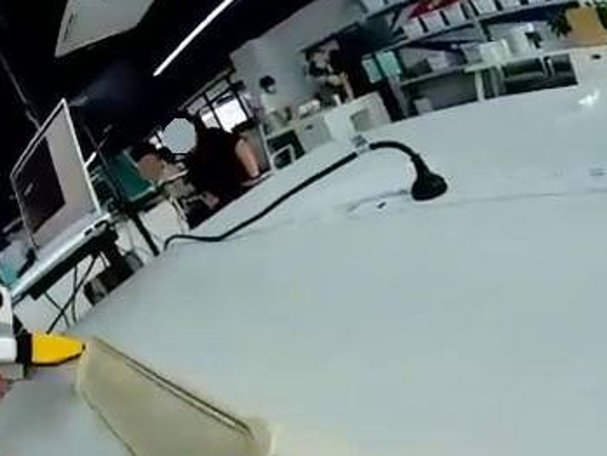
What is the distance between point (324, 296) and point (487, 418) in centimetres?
15.5

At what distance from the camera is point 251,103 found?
17.600ft

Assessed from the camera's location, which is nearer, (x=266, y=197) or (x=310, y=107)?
(x=266, y=197)

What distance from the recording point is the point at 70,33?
2.388 m

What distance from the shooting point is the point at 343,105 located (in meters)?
3.425

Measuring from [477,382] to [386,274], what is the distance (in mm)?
119

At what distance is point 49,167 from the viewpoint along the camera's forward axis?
1.967ft

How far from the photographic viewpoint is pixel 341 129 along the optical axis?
3.370 meters

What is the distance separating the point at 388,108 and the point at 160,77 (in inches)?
133.46

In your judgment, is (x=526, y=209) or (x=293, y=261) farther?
(x=293, y=261)

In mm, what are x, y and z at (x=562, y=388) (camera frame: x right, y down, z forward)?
(104, 54, 106)

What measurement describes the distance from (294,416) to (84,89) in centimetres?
219.9

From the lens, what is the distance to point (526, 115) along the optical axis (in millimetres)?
488

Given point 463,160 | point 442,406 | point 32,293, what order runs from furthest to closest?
point 32,293, point 463,160, point 442,406

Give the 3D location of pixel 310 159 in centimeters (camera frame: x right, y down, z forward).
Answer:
(2.0, -17.5, 92.0)

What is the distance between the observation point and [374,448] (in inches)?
4.86

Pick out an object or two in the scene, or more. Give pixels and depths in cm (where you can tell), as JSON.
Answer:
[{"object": "monitor", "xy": [65, 141], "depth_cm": 55.8}, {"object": "cable", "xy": [306, 183]}, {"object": "white table", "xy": [522, 317], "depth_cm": 15.2}]

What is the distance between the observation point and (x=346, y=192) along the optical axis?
48.2 centimetres
